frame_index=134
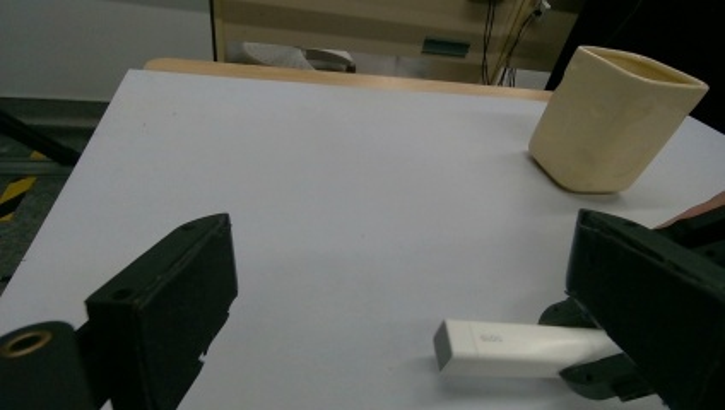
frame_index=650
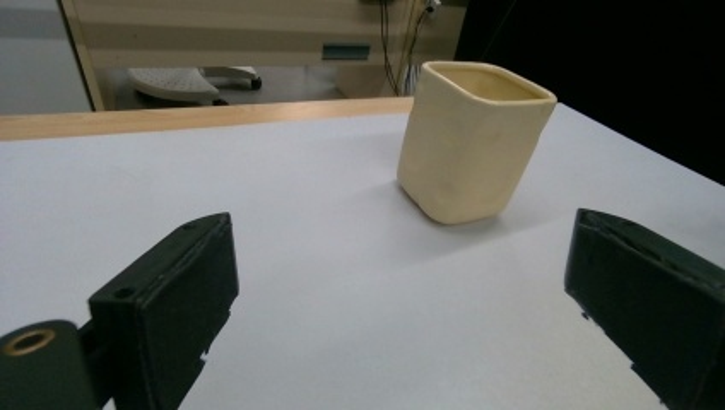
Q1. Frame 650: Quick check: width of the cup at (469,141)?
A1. I'd estimate 9.9 centimetres.

